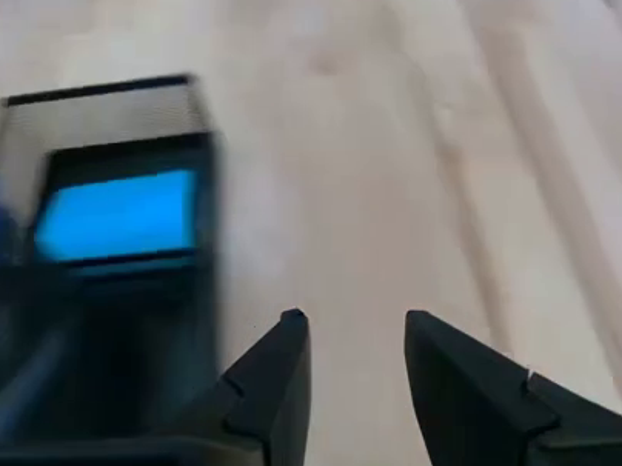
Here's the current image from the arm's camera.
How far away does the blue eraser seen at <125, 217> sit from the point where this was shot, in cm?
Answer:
27.5 cm
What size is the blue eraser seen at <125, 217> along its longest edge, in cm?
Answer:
8.6 cm
